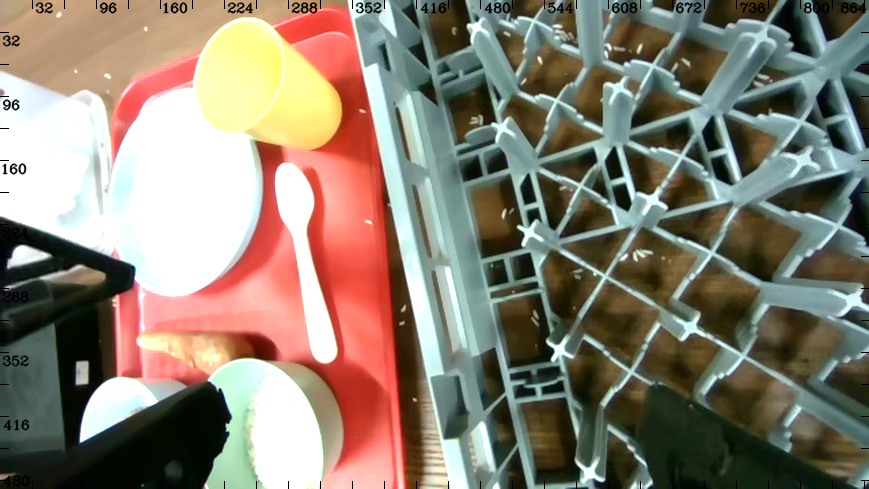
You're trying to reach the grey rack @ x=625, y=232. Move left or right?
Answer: That's right.
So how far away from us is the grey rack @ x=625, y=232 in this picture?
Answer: Approximately 26.2 centimetres.
